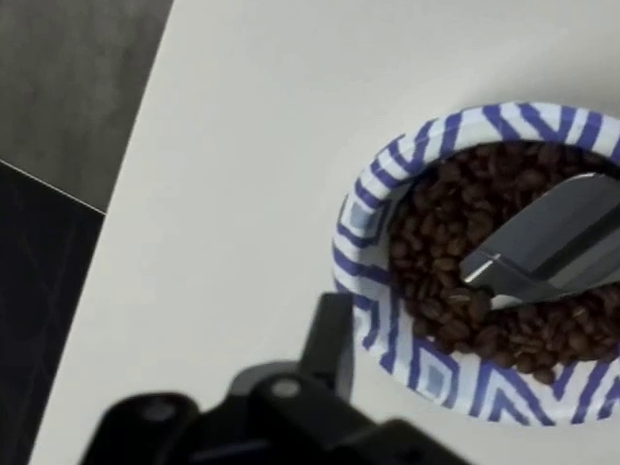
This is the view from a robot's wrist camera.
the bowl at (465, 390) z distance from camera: 298 mm
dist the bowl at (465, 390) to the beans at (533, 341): 36 mm
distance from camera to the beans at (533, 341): 290 mm
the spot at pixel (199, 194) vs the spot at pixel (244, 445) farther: The spot at pixel (199, 194)
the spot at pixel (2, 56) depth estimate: 1397 mm
